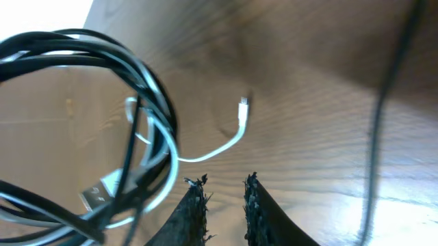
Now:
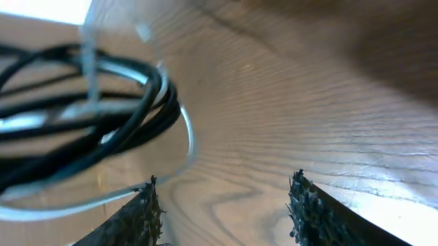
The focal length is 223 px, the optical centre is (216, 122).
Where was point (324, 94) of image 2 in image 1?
[265, 116]
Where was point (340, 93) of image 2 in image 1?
[275, 114]
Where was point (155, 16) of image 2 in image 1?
hidden
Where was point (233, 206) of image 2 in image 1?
[209, 222]
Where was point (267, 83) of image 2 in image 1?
[224, 110]
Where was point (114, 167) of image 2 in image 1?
hidden
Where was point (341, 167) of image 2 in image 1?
[284, 173]
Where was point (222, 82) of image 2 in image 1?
[191, 112]
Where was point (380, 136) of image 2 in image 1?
[305, 144]
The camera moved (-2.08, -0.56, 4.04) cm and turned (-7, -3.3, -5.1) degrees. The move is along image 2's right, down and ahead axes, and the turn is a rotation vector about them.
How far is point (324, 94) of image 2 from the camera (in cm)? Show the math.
Same point in image 1: (265, 116)
Lens distortion: small
Corrected for the turn = (265, 116) rotated by (7, 3.3, 5.1) degrees = (281, 93)
Disparity in x = 281 - 324 = -43 px
Pixels from centre = 281 - 216 = 65 px
Depth = (focal length × move right - pixels from centre × move ahead) / disparity = (223 × (-2.08) - 65 × 4.04) / (-43) = (-463.84 - 262.6) / (-43) = -726.44 / (-43) = 16.9 cm
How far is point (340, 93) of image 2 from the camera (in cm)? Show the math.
Same point in image 1: (275, 114)
Lens distortion: small
Corrected for the turn = (275, 114) rotated by (7, 3.3, 5.1) degrees = (291, 92)
Disparity in x = 291 - 340 = -49 px
Pixels from centre = 291 - 216 = 75 px
Depth = (focal length × move right - pixels from centre × move ahead) / disparity = (223 × (-2.08) - 75 × 4.04) / (-49) = (-463.84 - 303) / (-49) = -766.84 / (-49) = 15.6 cm
